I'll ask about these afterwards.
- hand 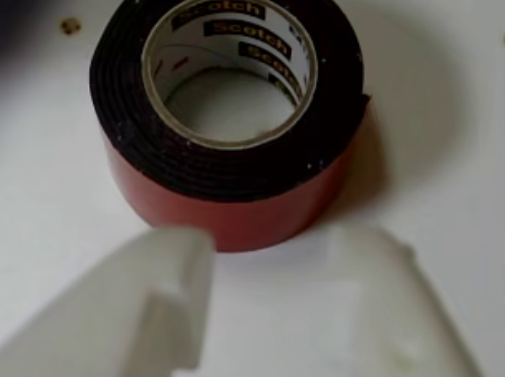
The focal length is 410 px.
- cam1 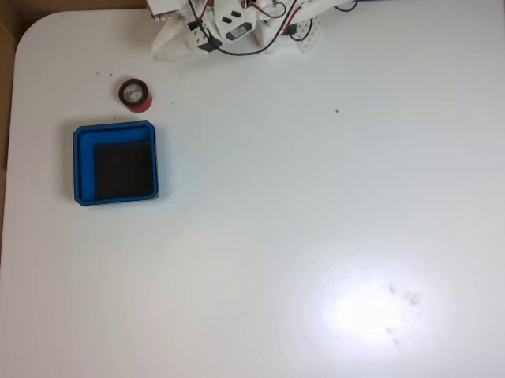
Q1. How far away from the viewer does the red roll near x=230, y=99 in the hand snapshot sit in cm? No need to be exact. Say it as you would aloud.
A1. Twenty-two centimetres

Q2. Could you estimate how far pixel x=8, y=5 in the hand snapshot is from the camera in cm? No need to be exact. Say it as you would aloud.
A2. Twenty-three centimetres

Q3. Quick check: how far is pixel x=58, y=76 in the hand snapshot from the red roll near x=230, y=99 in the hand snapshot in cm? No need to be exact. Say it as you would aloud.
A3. Ten centimetres

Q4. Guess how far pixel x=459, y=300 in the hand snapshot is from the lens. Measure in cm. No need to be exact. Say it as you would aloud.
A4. Twenty-one centimetres

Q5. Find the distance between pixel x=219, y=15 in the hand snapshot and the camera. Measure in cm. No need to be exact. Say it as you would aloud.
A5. Nineteen centimetres

